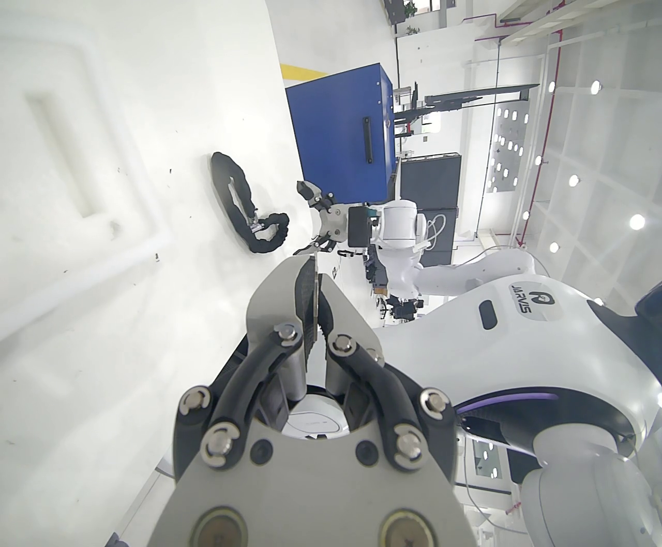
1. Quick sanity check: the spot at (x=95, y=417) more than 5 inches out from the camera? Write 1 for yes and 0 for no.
1
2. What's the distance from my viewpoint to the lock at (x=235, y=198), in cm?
43.1
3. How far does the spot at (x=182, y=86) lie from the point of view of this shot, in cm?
32.1
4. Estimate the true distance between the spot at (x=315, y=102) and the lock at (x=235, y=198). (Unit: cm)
57.6
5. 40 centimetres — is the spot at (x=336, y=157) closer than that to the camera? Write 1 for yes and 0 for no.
0
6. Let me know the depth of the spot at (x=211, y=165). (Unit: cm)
37.8
